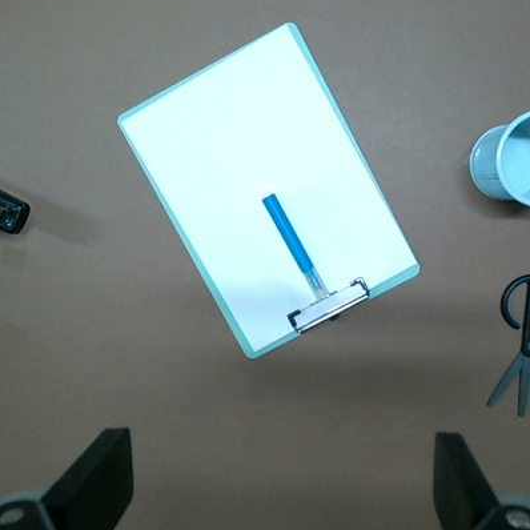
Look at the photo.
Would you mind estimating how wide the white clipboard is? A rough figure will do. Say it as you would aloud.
twenty-two centimetres

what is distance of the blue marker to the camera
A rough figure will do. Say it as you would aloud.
fifty-seven centimetres

